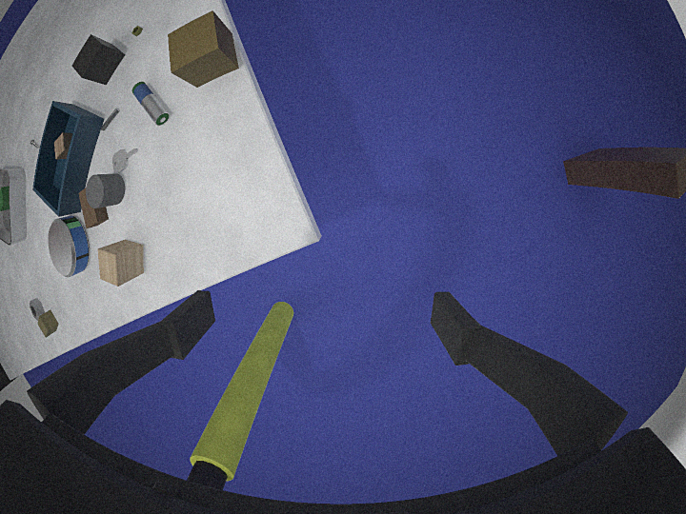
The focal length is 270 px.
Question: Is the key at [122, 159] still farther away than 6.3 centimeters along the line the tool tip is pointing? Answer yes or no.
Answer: Yes

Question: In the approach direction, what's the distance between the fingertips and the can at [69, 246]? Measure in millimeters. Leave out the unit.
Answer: 114

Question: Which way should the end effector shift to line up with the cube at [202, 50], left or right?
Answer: left

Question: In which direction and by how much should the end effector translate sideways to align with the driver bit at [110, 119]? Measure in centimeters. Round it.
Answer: left: 27

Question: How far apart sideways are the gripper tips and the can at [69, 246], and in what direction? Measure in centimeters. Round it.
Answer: left: 35

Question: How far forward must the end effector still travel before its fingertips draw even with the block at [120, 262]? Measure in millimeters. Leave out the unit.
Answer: 105

